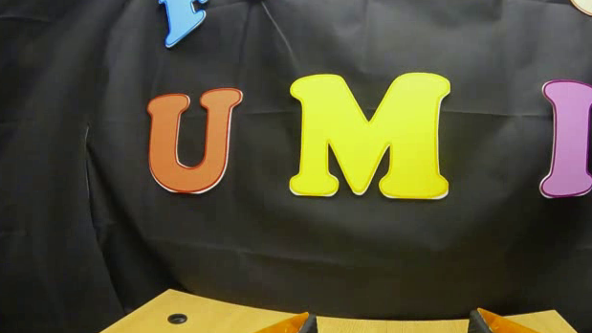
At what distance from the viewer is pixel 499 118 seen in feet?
1.718

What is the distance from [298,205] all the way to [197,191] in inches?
11.17

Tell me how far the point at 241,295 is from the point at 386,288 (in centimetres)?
37.5

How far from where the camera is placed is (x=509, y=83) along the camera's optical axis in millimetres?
518

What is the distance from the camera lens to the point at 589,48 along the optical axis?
0.438 m

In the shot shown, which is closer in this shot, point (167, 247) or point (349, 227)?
point (349, 227)

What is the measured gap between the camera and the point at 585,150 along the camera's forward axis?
44.7 centimetres

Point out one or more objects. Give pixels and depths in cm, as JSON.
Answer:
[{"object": "black cloth", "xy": [381, 239], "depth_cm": 60.8}]

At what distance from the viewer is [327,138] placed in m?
0.646

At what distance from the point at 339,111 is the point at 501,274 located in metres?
0.552

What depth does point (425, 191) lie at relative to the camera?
0.575 meters

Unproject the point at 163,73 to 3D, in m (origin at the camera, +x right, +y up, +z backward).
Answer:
(-0.422, 0.311, -0.829)

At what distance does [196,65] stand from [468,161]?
0.745 meters

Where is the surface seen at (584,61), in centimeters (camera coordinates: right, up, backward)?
(64.8, 31.9, -44.6)

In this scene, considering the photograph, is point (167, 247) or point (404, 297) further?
point (167, 247)

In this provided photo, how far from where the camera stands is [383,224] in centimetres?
60.5

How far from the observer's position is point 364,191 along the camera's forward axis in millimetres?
619

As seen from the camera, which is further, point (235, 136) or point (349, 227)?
point (235, 136)
